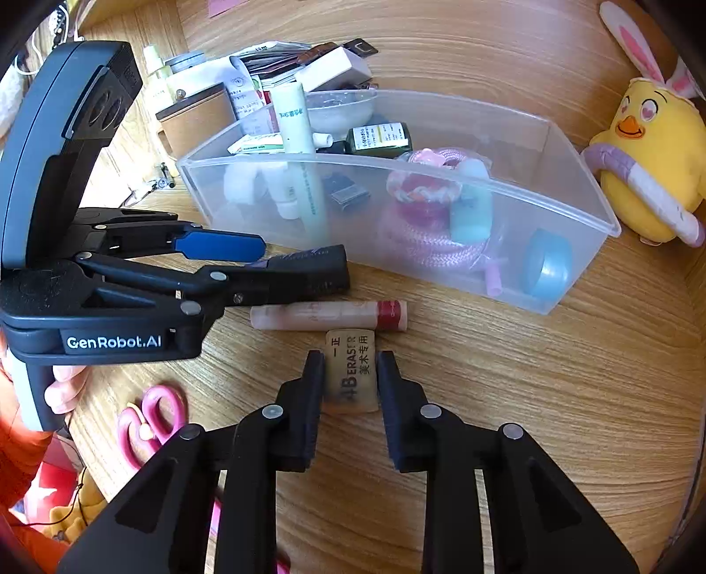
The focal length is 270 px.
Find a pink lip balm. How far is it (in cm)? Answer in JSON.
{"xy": [327, 316], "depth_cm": 13.5}
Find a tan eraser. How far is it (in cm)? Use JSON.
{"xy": [351, 371], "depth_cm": 11.9}
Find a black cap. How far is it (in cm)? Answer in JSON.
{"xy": [309, 270], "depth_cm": 14.1}
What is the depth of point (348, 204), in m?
0.130
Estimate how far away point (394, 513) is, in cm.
8.6
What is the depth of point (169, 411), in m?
0.122
